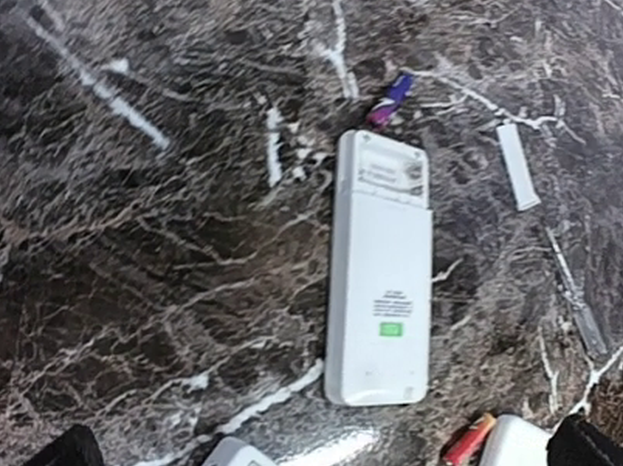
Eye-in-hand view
The move from the green label located at (388, 328) to the red-orange battery located at (464, 446) in camera left/right, up/down and forward/back is 5.1 cm to the right, 8.2 cm down and 2.5 cm forward.
Looking at the image, the green label located at (388, 328) is positioned relative to the purple battery located at (378, 116) in this vertical direction: down.
Toward the white remote located at (382, 220), the red-orange battery located at (464, 446) needs a camera-frame move of 5.3 cm to the left, 13.4 cm up and 1.1 cm back.
